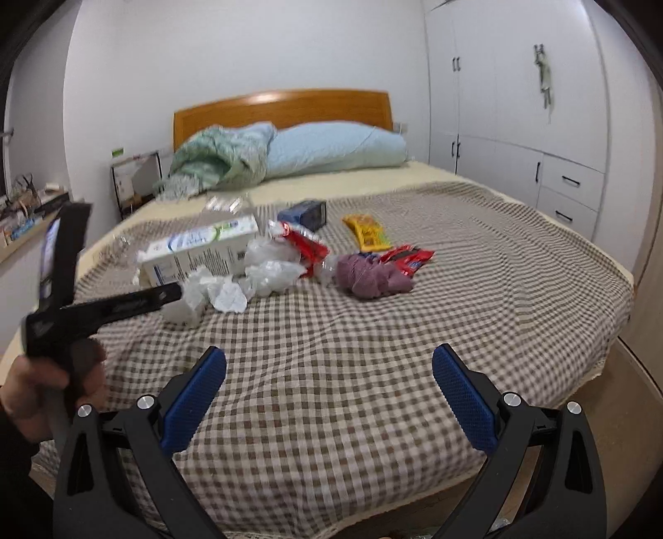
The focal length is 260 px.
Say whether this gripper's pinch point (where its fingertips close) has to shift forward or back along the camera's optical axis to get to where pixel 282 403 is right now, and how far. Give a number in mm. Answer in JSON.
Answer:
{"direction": "forward", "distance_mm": 71}

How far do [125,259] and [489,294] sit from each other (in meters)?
0.739

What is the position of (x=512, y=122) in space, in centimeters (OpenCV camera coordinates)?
(112.2, -93.6, 105.6)

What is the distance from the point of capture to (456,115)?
155.7 cm

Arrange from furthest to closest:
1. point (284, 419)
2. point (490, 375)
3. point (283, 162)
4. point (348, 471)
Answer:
point (283, 162)
point (490, 375)
point (284, 419)
point (348, 471)

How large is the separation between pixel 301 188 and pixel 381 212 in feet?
1.484

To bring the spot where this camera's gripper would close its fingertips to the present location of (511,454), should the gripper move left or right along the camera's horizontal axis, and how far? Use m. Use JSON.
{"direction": "right", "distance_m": 0.051}

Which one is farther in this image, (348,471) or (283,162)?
(283,162)

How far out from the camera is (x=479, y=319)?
0.290m

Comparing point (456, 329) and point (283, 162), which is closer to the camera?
point (456, 329)

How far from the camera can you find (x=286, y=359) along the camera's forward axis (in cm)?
24.4

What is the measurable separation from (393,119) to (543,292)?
206.2cm

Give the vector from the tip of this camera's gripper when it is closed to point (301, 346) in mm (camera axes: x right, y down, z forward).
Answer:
(-31, 39, 132)

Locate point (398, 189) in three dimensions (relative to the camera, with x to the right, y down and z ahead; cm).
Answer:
(24.9, -31.1, 87.0)

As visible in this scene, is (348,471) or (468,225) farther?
(468,225)

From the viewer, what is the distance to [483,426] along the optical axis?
0.069 metres

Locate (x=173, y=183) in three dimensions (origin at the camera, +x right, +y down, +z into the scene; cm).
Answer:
(-74.3, -43.6, 99.9)

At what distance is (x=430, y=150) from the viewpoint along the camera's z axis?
2.043m

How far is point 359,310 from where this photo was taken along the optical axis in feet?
1.044

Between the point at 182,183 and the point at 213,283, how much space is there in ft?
3.110

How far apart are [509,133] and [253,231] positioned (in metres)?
1.660

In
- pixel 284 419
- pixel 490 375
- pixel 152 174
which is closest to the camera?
pixel 284 419

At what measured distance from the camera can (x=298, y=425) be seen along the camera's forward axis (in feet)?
0.603

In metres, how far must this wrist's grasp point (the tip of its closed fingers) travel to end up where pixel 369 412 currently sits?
0.111

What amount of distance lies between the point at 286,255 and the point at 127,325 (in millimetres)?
268

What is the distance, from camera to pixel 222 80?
1.397 metres

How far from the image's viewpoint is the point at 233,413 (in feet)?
0.616
